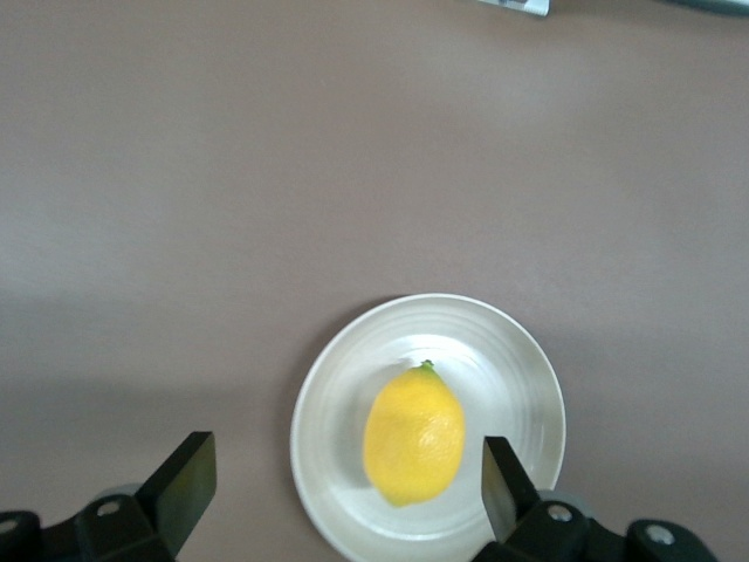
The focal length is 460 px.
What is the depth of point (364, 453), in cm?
28.5
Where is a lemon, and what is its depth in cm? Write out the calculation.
Pixel: (413, 434)
Edges: (380, 393), (446, 487)
Size in the image = √((446 - 380)² + (487 - 393)²) = 115 px
Physical size ≈ 6.8 cm
Depth = focal length · physical size / size in the image = 460 · 6.8 / 115 = 27.2 cm
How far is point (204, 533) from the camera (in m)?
0.31
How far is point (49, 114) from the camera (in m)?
0.30
